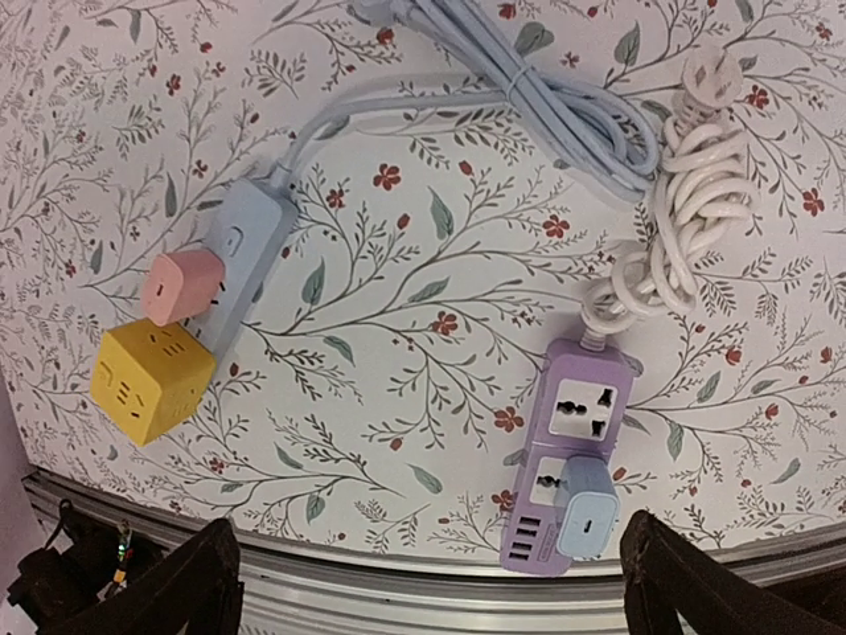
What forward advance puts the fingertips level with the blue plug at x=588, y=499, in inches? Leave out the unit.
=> 3.3
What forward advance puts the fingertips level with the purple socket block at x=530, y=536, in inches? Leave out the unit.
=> 4.5
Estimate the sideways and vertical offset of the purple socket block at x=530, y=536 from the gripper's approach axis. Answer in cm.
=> right 6.7 / down 15.0
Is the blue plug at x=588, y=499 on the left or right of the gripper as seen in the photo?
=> right
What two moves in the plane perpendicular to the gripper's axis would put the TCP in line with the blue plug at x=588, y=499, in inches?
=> right 3.2 / down 3.2
